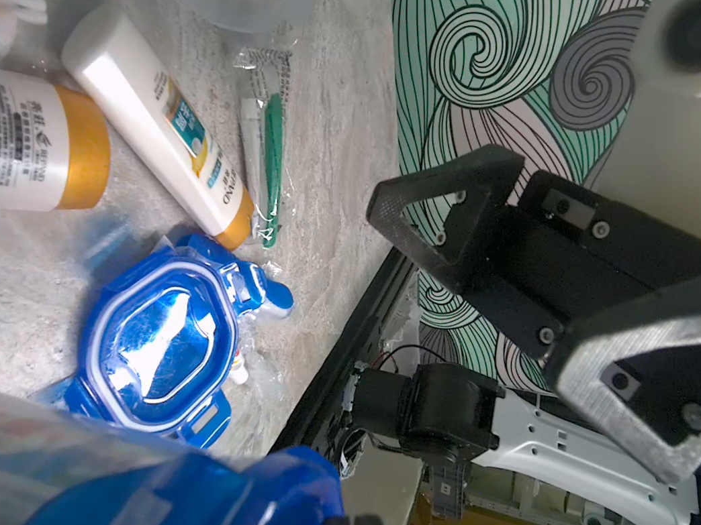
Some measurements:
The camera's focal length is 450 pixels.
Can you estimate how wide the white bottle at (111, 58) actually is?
3.0 centimeters
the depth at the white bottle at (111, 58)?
17.2 centimeters
